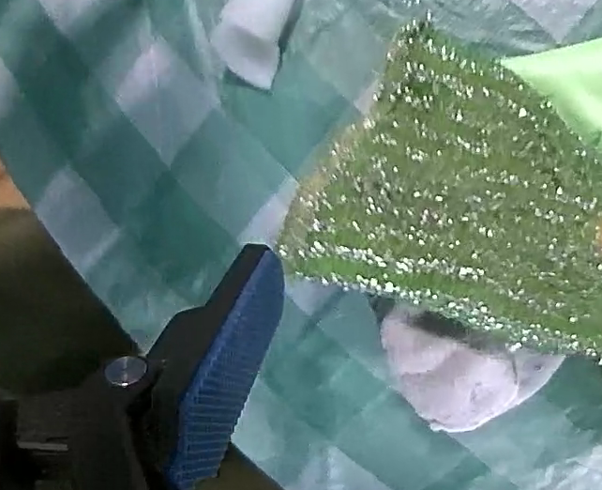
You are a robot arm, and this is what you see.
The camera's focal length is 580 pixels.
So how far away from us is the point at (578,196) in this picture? about 13.2 centimeters
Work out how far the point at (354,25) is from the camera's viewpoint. about 17.2 centimeters
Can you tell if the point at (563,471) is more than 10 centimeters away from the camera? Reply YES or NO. YES
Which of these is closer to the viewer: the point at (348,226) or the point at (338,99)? the point at (348,226)
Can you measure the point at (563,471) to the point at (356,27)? about 16.5 centimeters
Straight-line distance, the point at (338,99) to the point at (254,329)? about 9.4 centimeters
